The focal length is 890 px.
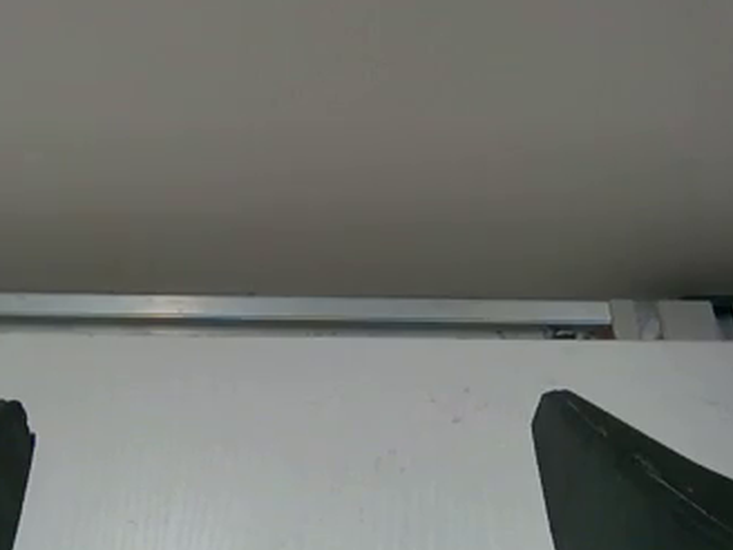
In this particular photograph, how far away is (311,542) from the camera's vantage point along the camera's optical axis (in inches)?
10.79

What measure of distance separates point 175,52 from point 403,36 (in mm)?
74

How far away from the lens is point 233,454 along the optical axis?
0.290 m

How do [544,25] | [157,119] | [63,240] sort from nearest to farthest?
[544,25]
[157,119]
[63,240]

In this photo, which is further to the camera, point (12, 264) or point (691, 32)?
point (12, 264)

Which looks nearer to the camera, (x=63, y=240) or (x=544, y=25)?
(x=544, y=25)

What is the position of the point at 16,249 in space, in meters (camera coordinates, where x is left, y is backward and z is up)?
(0.148, -0.366, 0.011)

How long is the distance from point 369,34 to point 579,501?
192mm

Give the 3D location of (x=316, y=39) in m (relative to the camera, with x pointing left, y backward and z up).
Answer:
(0.016, -0.283, 0.075)

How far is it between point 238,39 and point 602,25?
0.114 metres

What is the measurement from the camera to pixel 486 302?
1.127 ft

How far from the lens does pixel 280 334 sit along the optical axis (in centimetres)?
33.2

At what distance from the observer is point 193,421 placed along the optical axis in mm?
296

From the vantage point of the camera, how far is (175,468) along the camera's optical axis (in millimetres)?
285

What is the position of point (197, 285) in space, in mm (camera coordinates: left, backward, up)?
(75, -387, -5)

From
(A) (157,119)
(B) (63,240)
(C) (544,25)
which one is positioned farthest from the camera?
(B) (63,240)

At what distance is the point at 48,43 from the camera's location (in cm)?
28.1

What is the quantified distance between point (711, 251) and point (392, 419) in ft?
0.542

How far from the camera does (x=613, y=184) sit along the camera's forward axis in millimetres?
341

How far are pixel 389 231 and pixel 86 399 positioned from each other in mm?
138

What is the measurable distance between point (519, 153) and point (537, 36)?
0.173ft

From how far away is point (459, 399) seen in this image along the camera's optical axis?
0.306 meters

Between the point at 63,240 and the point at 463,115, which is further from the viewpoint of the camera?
the point at 63,240
